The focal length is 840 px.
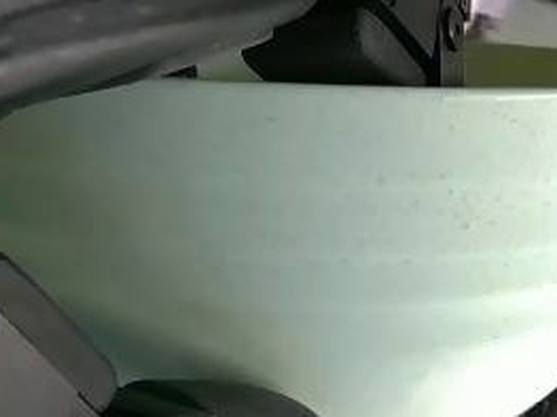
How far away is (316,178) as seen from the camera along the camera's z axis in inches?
4.77

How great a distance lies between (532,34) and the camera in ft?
3.818

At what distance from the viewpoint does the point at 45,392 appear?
101mm

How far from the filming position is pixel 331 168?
0.120 meters

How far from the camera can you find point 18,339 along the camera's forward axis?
0.100 meters

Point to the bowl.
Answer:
(352,236)

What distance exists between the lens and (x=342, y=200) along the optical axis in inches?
4.82
